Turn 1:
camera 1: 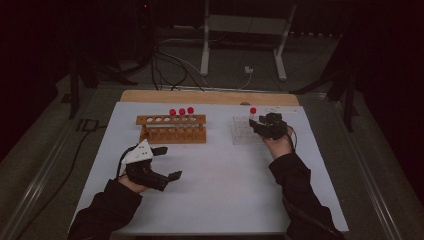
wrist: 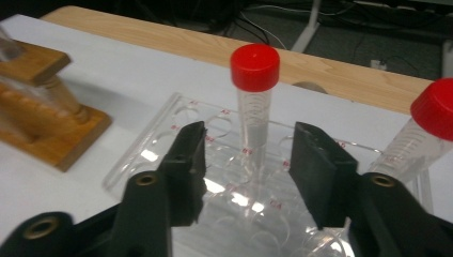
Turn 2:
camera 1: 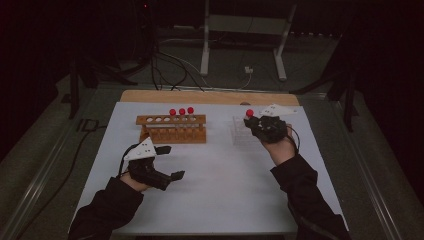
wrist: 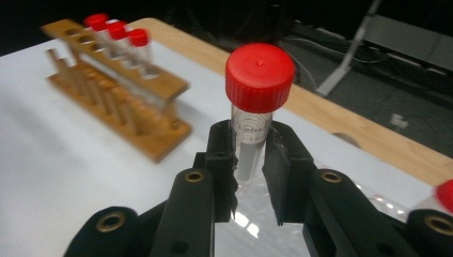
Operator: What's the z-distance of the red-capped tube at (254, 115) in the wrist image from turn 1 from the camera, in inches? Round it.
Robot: 4 inches
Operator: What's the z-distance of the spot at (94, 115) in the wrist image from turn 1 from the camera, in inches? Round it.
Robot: 9 inches
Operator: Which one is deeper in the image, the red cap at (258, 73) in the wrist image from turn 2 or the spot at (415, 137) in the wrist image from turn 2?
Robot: the spot at (415, 137) in the wrist image from turn 2
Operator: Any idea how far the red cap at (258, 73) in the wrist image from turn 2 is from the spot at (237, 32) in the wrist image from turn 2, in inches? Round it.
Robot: 62 inches
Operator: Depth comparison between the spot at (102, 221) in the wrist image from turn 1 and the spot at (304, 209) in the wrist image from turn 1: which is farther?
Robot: the spot at (304, 209) in the wrist image from turn 1
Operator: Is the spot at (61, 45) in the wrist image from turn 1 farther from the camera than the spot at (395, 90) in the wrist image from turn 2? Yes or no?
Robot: no
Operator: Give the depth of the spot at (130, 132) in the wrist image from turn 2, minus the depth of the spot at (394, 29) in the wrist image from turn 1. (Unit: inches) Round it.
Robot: -45 inches
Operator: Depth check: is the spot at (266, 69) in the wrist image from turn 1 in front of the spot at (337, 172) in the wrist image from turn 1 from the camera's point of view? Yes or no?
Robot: no
